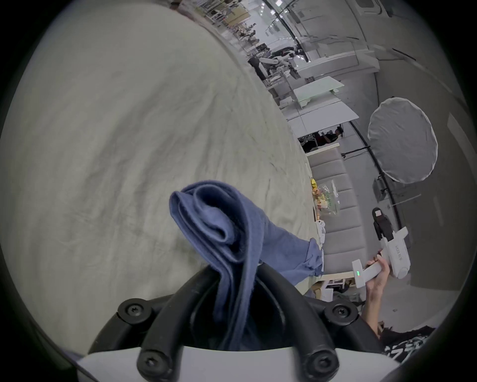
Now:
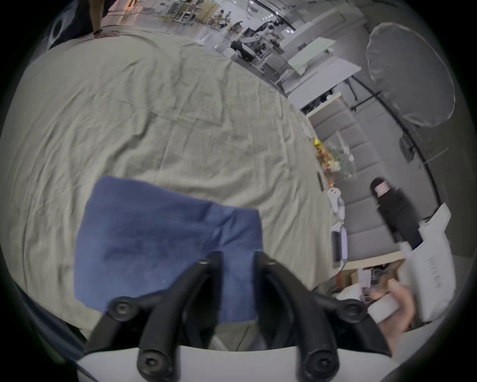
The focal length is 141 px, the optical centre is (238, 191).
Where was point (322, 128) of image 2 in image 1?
[317, 169]
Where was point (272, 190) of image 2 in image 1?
[300, 220]
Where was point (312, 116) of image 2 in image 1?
[310, 156]
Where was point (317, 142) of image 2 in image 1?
[313, 181]
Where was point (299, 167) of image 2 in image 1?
[306, 204]
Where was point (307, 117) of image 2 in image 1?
[307, 156]
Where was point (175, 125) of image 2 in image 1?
[273, 171]
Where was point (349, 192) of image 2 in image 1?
[329, 224]
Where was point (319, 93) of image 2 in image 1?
[314, 130]
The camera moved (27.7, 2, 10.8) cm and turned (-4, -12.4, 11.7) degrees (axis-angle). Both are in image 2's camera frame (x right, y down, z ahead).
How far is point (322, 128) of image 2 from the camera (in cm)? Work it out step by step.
Same point in image 1: (317, 169)
Lens distortion: too large to triangulate
Depth ≈ 85.8 cm
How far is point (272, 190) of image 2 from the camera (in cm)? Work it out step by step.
Same point in image 1: (300, 220)
Lens distortion: too large to triangulate
Depth ≈ 34.1 cm
